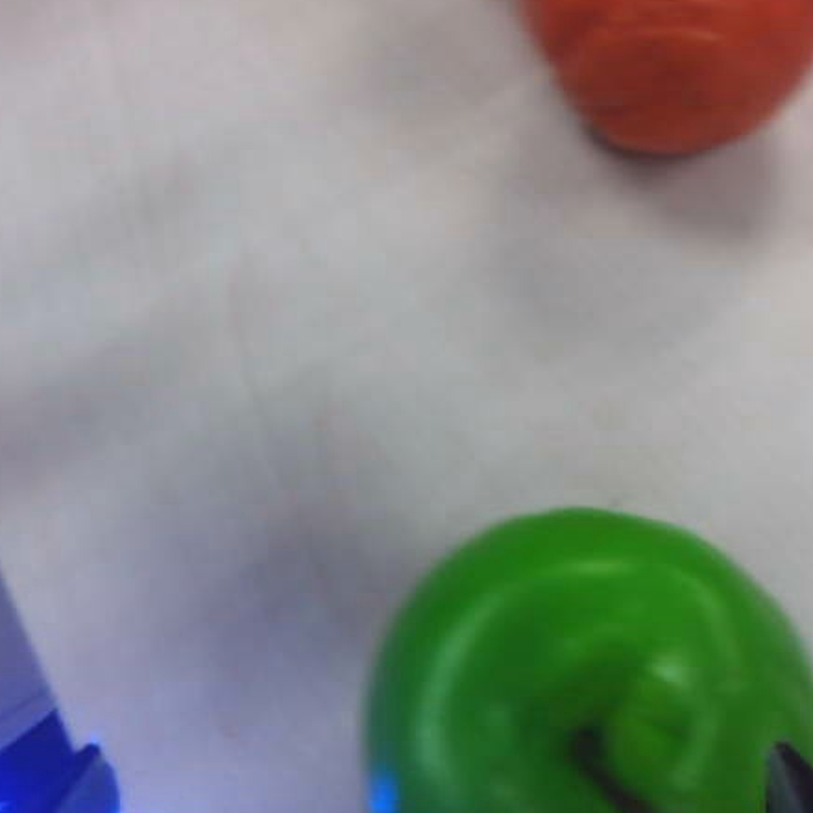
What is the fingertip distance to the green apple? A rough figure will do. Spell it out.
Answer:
Four centimetres.
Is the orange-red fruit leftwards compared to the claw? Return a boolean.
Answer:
False
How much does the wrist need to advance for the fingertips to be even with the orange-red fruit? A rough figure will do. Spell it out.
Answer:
Thirteen centimetres.
